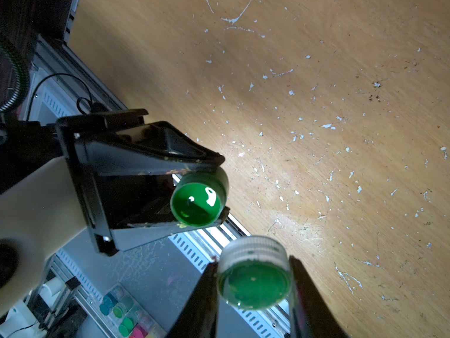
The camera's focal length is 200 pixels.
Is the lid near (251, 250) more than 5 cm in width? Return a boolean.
false
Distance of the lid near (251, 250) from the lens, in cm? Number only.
7.8
